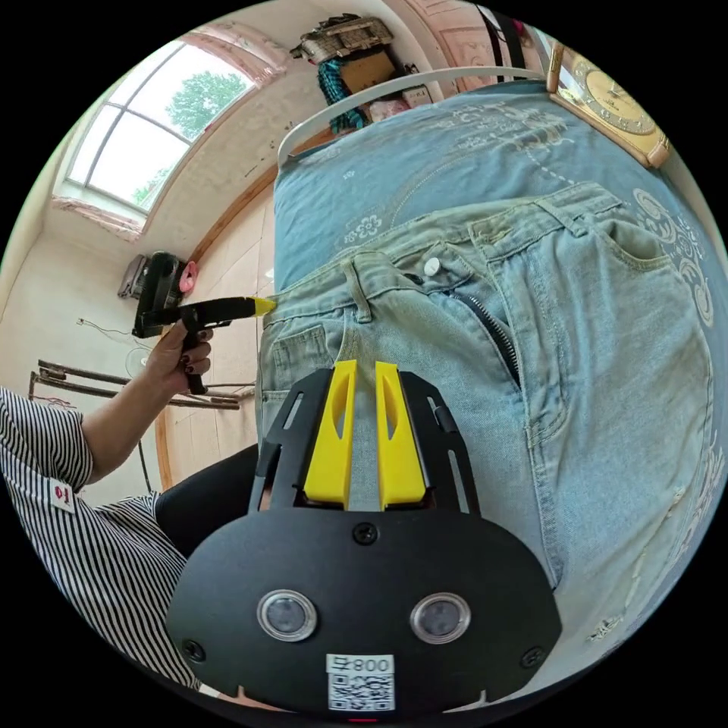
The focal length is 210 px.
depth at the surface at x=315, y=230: 28 cm
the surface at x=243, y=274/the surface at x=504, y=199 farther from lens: the surface at x=243, y=274
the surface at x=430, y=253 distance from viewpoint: 19 cm
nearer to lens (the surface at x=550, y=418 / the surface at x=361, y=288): the surface at x=550, y=418
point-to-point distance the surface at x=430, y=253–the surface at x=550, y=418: 18 cm
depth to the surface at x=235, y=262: 155 cm
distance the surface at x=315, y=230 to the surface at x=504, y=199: 26 cm
